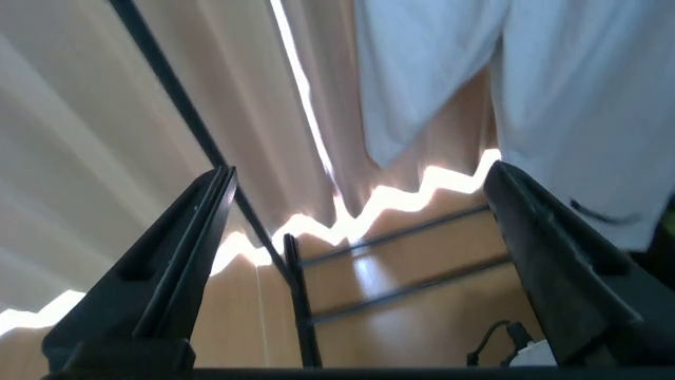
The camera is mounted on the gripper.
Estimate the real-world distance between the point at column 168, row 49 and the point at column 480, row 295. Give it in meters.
approx. 0.805 meters

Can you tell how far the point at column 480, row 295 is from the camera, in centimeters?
approx. 80.1 centimeters

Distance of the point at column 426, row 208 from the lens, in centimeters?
approx. 94.7 centimeters

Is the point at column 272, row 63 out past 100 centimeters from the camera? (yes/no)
no

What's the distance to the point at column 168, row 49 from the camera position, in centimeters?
approx. 53.3 centimeters

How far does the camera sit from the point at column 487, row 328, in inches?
approx. 29.7 inches

